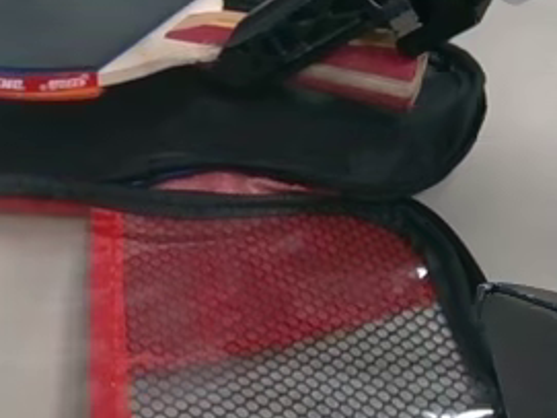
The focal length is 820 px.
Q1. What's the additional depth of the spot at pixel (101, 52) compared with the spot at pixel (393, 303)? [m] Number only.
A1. 0.056

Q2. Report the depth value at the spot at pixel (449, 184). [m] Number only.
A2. 0.295

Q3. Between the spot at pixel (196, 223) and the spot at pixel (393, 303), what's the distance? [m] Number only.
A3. 0.075

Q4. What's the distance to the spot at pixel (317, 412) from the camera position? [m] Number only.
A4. 0.229

